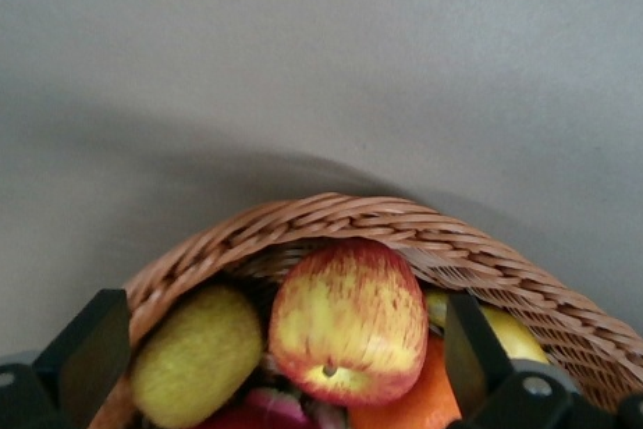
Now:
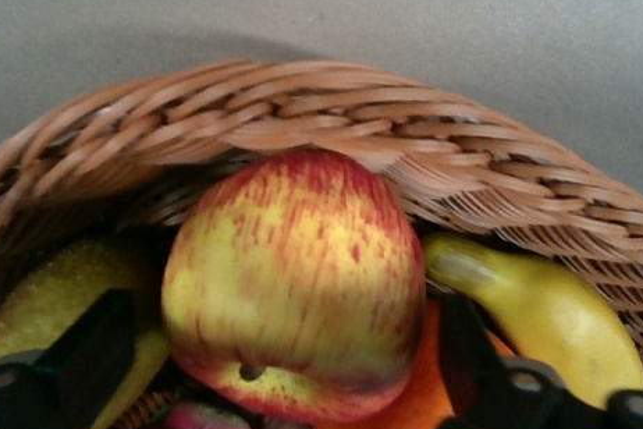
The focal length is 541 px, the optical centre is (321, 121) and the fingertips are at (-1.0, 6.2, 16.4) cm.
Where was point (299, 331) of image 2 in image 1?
[366, 348]
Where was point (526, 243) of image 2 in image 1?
[486, 297]
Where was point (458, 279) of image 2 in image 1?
[442, 319]
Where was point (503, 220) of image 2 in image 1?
[472, 283]
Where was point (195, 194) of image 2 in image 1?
[274, 258]
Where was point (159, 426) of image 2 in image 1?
[240, 401]
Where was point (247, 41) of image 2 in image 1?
[314, 159]
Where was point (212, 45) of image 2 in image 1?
[292, 161]
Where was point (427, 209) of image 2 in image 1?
[423, 272]
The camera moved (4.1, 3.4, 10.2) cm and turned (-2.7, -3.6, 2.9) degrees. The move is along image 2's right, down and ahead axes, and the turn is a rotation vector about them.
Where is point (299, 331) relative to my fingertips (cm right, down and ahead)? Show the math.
Match in image 1: (366, 348)
Lens distortion: small
Without the rotation = (366, 348) rotated by (2.7, 3.6, -2.9) degrees = (410, 317)
Shift in x = 410 - 299 = 111 px
Pixels from centre = 410 - 321 = 89 px
Depth = (focal length * move right - pixels from centre * move ahead) / shift = (541 * 4.1 - 89 * 10.2) / 111 = (2218.1 - 907.8) / 111 = 1310.3 / 111 = 11.8 cm
Right of the camera = (x - centre x) * depth / focal length = (299 - 321) * 11.8 / 541 = -0.5 cm
Down from the camera = (y - centre y) * depth / focal length = (331 - 121) * 11.8 / 541 = 4.6 cm
From the fingertips = (right, down, depth) - fingertips = (-0.5, 4.6, 11.8) - (-1.0, 6.2, 16.4) = (0.5, -1.6, -4.6) cm
Between the fingers? no
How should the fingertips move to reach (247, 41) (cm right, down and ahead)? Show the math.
Match in image 1: (314, 159)
Lens distortion: small
Without the rotation = (314, 159) rotated by (2.7, 3.6, -2.9) degrees = (349, 133)
Shift in x = 349 - 247 = 102 px
Pixels from centre = 349 - 321 = 28 px
Depth = (focal length * move right - pixels from centre * move ahead) / shift = (541 * 4.1 - 28 * 10.2) / 102 = (2218.1 - 285.6) / 102 = 1932.5 / 102 = 18.9 cm
Right of the camera = (x - centre x) * depth / focal length = (247 - 321) * 18.9 / 541 = -2.6 cm
Down from the camera = (y - centre y) * depth / focal length = (41 - 121) * 18.9 / 541 = -2.8 cm
From the fingertips = (right, down, depth) - fingertips = (-2.6, -2.8, 18.9) - (-1.0, 6.2, 16.4) = (-1.6, -9.0, 2.5) cm
Between the fingers? no
